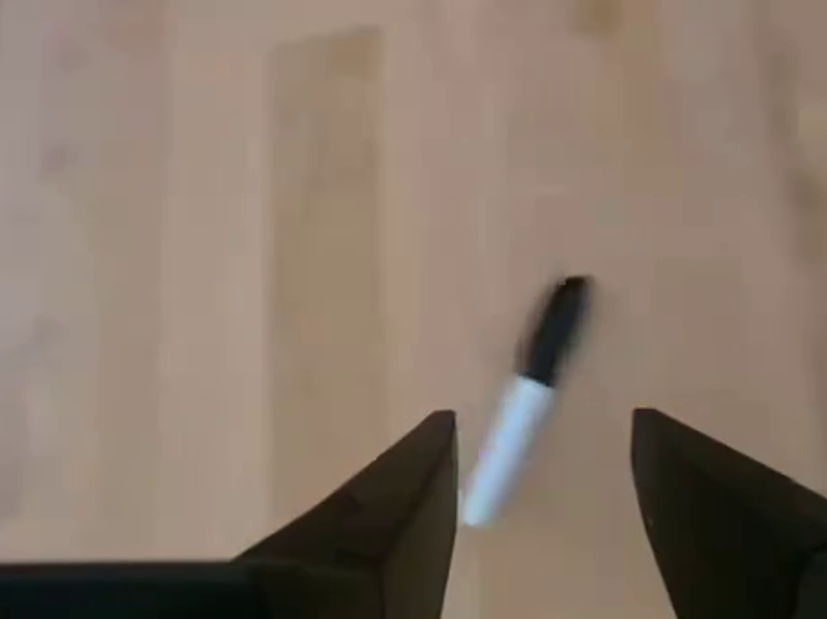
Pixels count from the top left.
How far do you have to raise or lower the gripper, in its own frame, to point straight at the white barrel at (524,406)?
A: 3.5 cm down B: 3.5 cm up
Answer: A: 3.5 cm down
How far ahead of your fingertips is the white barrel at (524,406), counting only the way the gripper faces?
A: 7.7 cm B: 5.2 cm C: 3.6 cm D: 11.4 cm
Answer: A: 7.7 cm
